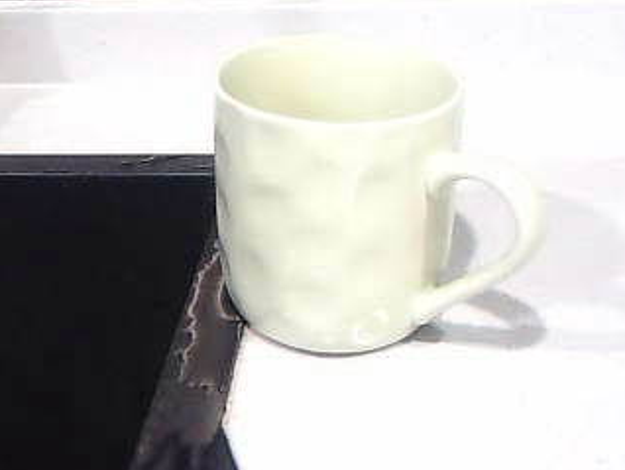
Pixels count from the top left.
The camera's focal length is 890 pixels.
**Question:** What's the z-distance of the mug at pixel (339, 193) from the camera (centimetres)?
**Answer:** 28.7 cm.

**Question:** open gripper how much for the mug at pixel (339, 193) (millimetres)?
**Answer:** 111 mm.

